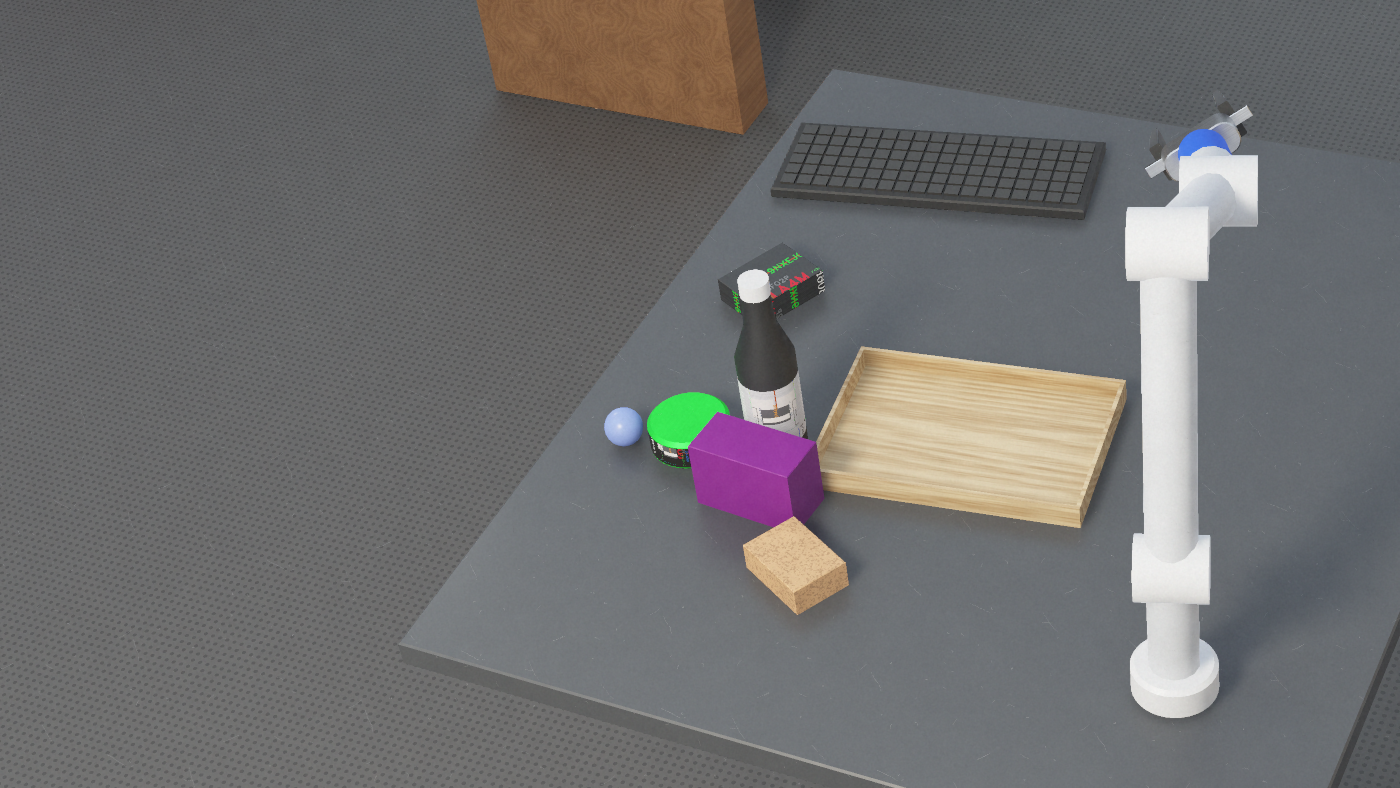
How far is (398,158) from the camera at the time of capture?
14.973 feet

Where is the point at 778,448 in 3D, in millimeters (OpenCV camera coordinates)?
(76, 53, 2571)

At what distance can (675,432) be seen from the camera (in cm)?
267.4

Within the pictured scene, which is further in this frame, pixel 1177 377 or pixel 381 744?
pixel 381 744

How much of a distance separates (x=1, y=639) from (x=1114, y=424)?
1.845m

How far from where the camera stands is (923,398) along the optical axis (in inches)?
106.71

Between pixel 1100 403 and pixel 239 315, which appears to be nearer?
pixel 1100 403

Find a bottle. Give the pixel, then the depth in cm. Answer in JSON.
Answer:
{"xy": [767, 362], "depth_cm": 256.0}

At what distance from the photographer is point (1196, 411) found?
7.211 ft

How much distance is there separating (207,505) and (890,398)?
5.067 ft

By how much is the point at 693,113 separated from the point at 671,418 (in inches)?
73.64

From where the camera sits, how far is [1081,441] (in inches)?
103.53

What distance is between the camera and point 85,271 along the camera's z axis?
4436 millimetres

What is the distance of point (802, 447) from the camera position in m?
2.567

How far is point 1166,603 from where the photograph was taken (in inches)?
89.49

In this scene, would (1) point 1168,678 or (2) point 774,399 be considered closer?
(1) point 1168,678

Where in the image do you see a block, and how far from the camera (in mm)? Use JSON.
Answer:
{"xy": [755, 471], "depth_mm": 2559}

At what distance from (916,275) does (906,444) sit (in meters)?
0.275

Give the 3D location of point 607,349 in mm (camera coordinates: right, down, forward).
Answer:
(-143, -69, 4093)
